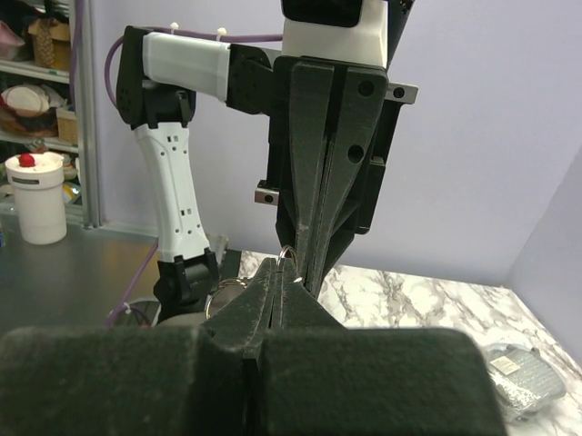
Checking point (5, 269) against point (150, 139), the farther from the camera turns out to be point (5, 269).
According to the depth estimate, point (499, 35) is 68.4 centimetres from the camera.
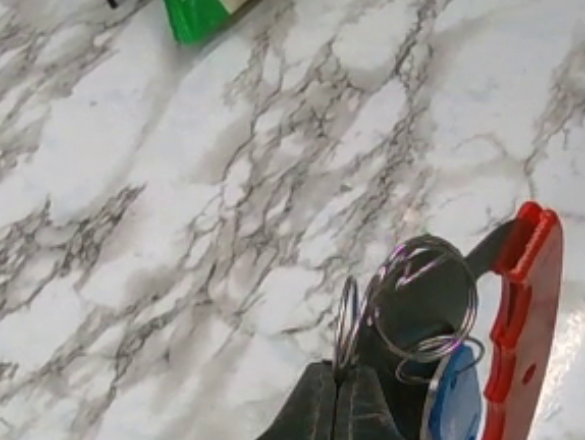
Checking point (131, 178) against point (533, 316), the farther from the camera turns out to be point (131, 178).
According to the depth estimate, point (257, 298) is 41.6 centimetres from the camera.
